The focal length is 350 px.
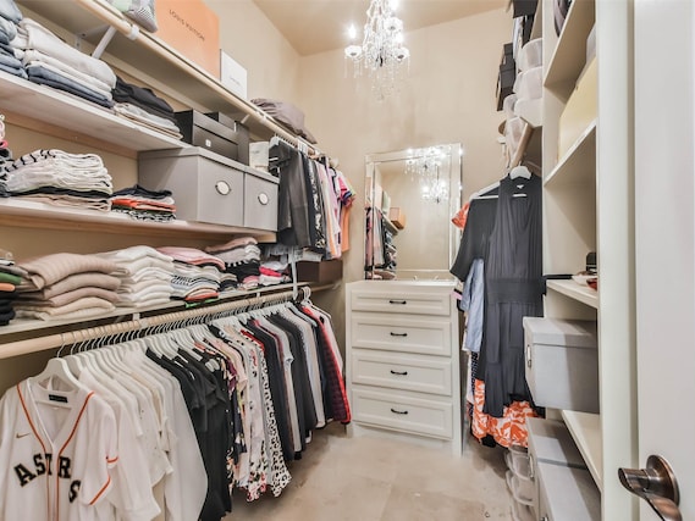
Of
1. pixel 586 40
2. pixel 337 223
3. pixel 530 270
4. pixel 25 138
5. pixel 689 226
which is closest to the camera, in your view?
pixel 689 226

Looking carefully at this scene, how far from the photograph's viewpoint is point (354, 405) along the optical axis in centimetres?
244

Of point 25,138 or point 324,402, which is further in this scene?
point 324,402

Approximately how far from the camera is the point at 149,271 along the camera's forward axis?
1.34 metres

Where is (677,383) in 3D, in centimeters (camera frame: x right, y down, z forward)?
(41, 15, 44)

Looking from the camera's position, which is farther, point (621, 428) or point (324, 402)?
point (324, 402)

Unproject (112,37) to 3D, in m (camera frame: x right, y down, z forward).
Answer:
(-0.87, -0.82, 1.29)

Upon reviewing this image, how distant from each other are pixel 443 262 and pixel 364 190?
88 cm

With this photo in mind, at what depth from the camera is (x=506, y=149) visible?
198cm

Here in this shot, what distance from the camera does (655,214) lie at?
51cm

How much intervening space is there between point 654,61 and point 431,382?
6.66 ft

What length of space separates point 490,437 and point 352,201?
1.91 metres

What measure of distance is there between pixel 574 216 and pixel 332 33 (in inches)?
97.0

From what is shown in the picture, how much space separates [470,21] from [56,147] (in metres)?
2.78

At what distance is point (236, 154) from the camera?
1.80 meters

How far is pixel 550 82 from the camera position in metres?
1.24

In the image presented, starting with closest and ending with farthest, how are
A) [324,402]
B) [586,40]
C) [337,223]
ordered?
[586,40] → [324,402] → [337,223]

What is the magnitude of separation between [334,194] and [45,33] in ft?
5.56

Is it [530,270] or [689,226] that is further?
[530,270]

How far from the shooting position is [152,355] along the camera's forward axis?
129 centimetres

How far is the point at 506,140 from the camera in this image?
187cm

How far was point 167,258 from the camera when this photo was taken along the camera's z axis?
141 cm

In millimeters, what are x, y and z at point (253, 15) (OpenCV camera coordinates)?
(-664, -1727, 2482)
